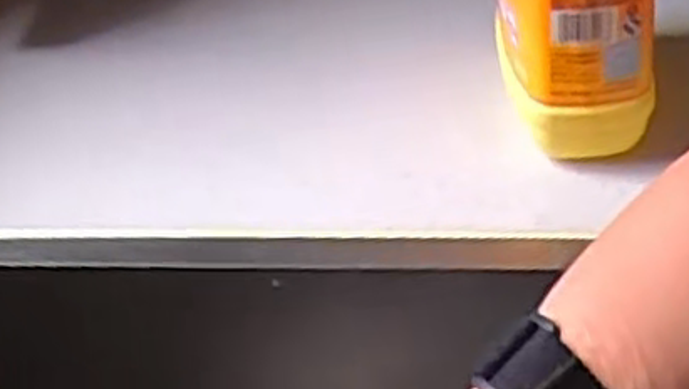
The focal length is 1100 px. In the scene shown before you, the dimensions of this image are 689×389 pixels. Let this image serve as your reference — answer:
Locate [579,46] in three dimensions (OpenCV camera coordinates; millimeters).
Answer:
(116, -74, 547)

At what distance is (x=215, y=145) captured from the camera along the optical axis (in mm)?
963

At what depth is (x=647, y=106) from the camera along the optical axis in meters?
0.573

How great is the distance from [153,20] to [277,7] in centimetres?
10.8

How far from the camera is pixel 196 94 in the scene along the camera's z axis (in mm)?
924

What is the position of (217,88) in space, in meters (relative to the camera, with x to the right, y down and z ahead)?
(-0.108, -0.090, 0.931)

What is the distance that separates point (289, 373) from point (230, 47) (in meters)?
0.302

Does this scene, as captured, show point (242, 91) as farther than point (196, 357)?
Yes

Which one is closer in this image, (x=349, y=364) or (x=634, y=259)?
(x=634, y=259)

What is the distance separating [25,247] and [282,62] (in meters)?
0.397

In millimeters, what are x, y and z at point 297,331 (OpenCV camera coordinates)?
(-30, 87, 719)

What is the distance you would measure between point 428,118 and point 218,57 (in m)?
0.212

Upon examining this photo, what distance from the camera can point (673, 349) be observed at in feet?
0.975

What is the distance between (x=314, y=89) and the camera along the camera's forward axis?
971mm

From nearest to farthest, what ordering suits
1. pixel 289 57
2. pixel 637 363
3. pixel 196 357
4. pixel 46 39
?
pixel 637 363 < pixel 196 357 < pixel 46 39 < pixel 289 57

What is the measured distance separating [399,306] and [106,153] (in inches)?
13.42

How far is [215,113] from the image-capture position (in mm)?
947

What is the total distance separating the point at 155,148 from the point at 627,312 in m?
0.682

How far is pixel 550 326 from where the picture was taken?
1.018ft

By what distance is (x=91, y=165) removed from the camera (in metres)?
0.937

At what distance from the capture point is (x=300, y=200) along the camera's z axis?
1018mm

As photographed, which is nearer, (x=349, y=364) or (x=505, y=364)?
(x=505, y=364)

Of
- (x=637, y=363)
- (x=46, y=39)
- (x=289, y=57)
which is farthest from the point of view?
(x=289, y=57)
